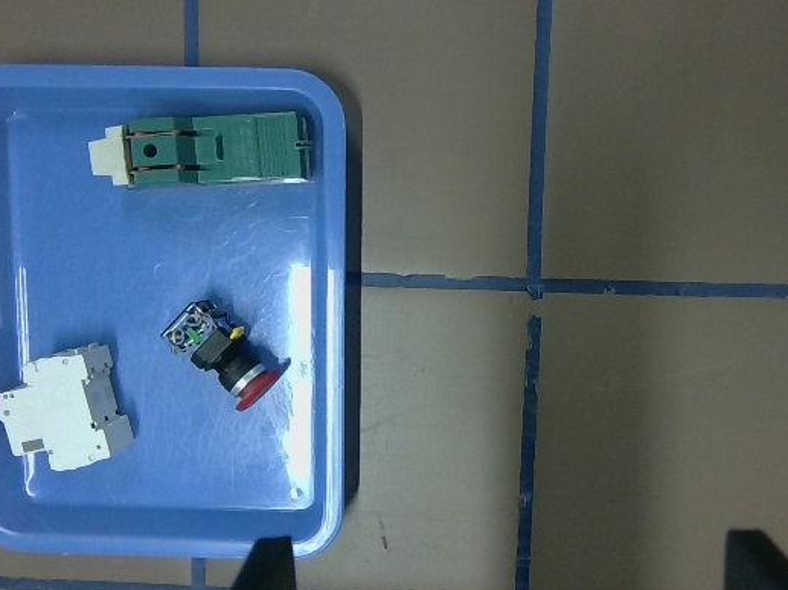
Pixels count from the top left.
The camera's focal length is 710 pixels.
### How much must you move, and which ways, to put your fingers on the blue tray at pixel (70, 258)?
Left: 28.2cm; up: 4.5cm; forward: 34.4cm

